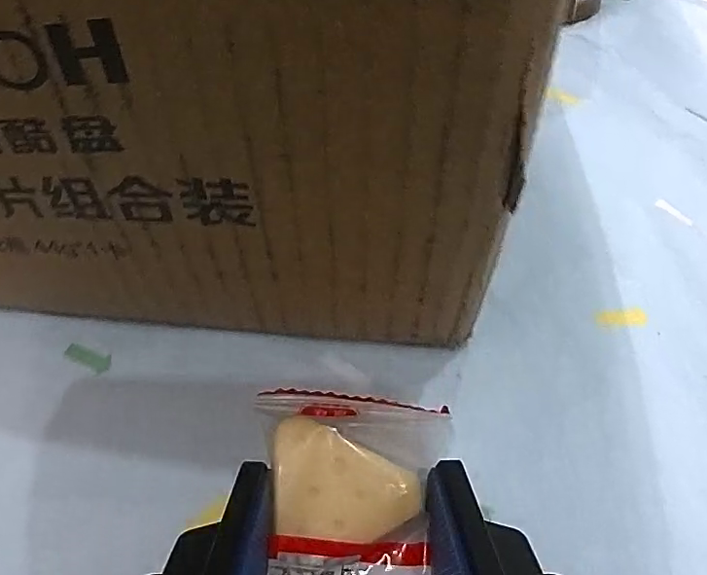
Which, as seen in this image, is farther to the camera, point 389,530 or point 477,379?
point 477,379

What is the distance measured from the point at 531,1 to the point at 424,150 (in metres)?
0.03

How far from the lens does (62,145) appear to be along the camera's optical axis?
97 mm

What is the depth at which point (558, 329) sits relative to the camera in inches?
6.02

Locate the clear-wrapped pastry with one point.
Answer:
(341, 504)

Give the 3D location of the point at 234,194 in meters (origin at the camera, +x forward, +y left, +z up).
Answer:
(0.105, 0.021, 0.017)

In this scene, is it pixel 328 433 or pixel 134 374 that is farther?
pixel 134 374

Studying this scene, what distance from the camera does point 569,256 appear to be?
167 mm

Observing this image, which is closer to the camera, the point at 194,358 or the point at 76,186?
the point at 76,186

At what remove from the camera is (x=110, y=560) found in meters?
0.12

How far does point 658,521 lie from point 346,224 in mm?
100

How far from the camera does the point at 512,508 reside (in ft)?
0.41

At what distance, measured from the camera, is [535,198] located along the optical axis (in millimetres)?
180

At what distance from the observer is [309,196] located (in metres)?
0.10

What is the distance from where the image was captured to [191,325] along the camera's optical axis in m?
0.15

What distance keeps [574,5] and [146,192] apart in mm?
219

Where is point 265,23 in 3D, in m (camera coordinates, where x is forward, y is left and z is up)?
(0.075, 0.012, 0.035)

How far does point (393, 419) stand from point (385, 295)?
2.7 centimetres
